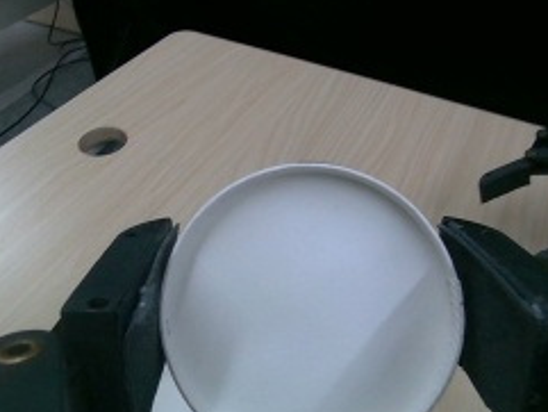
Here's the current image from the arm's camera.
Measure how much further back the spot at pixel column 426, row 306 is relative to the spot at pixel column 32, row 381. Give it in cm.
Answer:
2.7
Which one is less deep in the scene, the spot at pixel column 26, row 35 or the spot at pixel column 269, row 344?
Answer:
spot at pixel column 269, row 344
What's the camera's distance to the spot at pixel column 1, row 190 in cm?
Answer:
44.2
